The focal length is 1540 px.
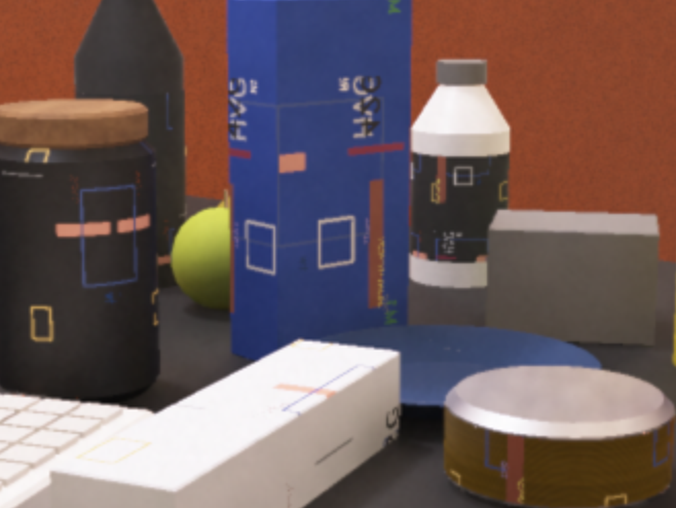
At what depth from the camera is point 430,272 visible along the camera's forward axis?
0.930 metres

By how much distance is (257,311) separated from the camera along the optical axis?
748 millimetres

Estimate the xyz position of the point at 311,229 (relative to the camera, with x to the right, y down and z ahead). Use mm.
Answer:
(-13, -12, 742)

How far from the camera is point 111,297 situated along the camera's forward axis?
2.191 feet

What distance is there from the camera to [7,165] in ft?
2.160

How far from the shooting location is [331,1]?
0.730 meters

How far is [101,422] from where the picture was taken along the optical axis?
23.74 inches

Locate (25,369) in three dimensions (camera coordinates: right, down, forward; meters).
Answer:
(-0.137, 0.050, 0.672)

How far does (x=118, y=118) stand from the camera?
2.166ft

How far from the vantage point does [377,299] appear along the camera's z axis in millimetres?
777

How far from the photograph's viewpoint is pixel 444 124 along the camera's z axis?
912 millimetres
